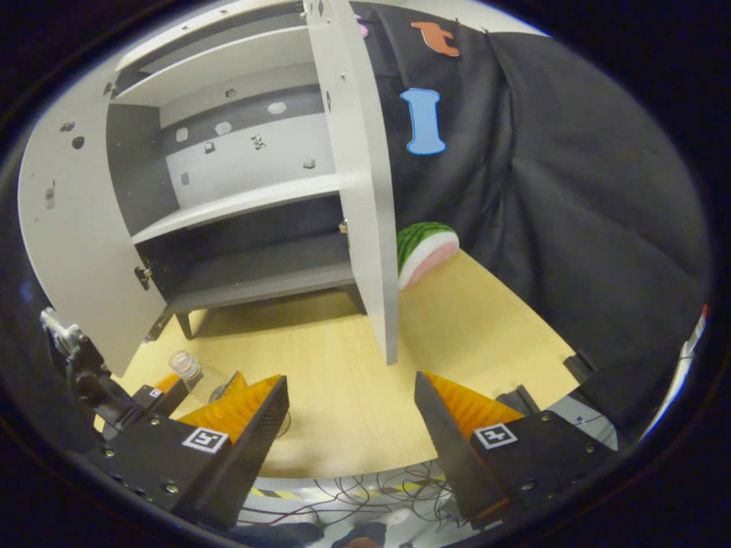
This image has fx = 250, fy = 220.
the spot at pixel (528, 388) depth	319 millimetres
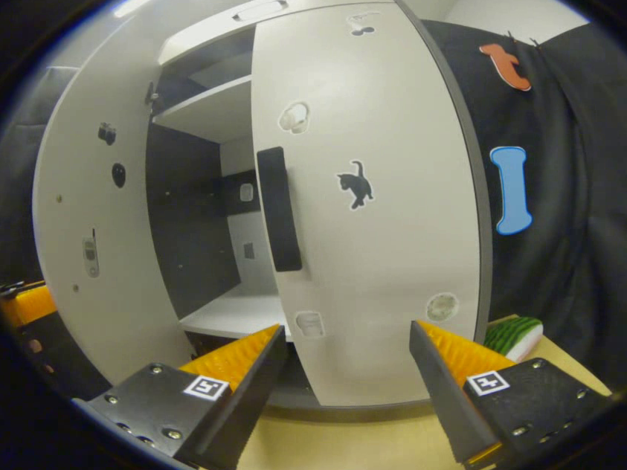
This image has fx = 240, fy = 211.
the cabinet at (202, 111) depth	384 millimetres
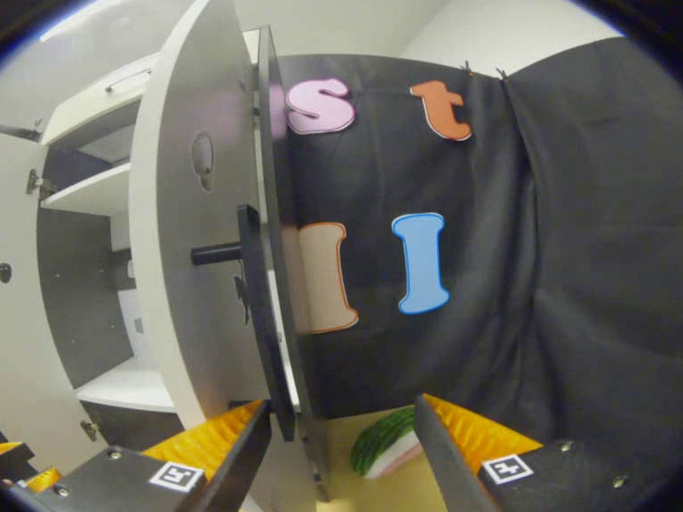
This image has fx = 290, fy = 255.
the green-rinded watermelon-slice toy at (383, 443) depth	463 millimetres
